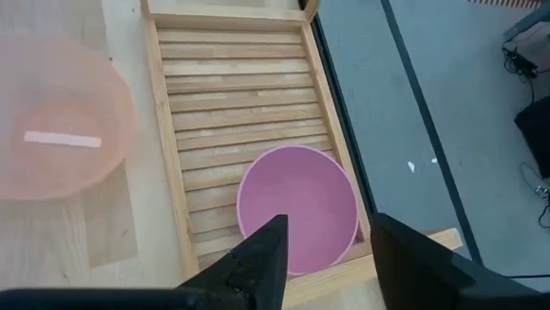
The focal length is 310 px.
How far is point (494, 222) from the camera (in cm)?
169.4
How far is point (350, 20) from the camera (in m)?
1.737
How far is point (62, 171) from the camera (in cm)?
34.2
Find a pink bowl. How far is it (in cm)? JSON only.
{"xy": [297, 205], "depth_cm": 41.1}
